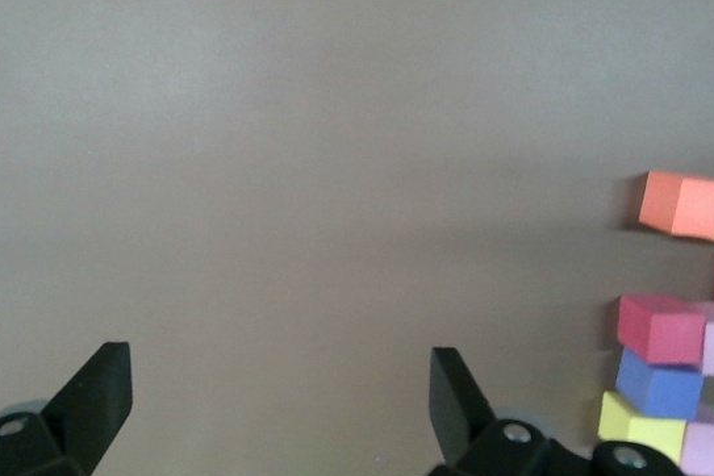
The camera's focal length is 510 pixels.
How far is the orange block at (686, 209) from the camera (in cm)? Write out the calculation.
True size: about 6.5 cm
Edge pixels: (682, 235), (691, 177)
Size in pixels = sqrt((691 - 682)^2 + (235 - 177)^2) = 59 px
Depth = focal length * true size / size in pixels = 510 * 6.5 / 59 = 56.2 cm
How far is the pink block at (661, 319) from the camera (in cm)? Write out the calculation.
True size: about 8.2 cm
Edge pixels: (660, 363), (662, 295)
Size in pixels = sqrt((662 - 660)^2 + (363 - 295)^2) = 68 px
Depth = focal length * true size / size in pixels = 510 * 8.2 / 68 = 61.5 cm
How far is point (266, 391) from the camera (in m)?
0.662
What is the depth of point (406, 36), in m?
0.591
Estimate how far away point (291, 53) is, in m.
0.598
